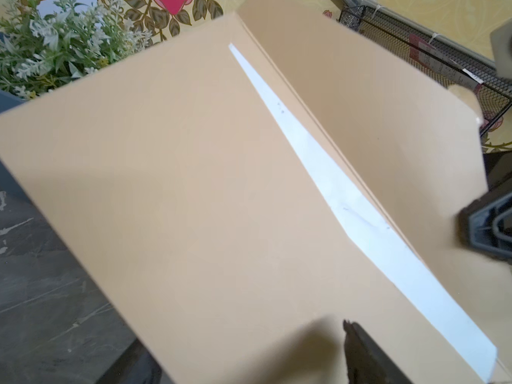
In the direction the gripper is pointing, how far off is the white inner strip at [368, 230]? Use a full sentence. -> The forward distance from the fingertips along the tool axis to the white inner strip at [368, 230] is 0.031 metres.
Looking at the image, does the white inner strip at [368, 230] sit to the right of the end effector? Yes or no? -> Yes
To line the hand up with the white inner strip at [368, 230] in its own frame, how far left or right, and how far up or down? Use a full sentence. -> To center the white inner strip at [368, 230] on the tool axis, the gripper moves 0.052 metres to the right and 0.023 metres up.
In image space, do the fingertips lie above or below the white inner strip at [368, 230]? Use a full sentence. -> The fingertips appear below the white inner strip at [368, 230] in the image.
